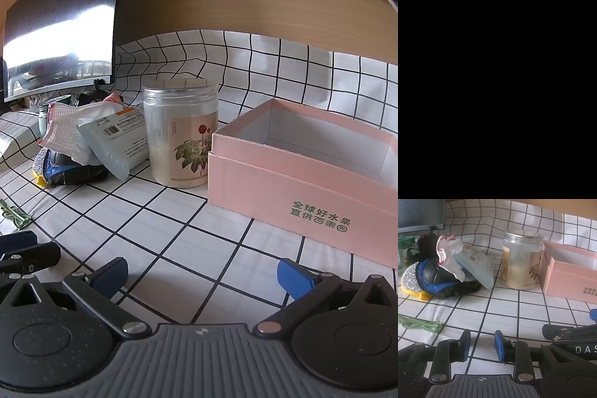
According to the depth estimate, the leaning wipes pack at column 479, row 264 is 271 mm from the camera.
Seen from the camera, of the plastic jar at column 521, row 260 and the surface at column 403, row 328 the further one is the plastic jar at column 521, row 260.
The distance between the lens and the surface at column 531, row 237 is 221 mm.
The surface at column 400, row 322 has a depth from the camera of 173 mm.
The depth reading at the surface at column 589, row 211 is 353 mm.
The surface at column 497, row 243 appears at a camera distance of 400 mm.
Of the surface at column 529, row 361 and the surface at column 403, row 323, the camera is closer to the surface at column 529, row 361.
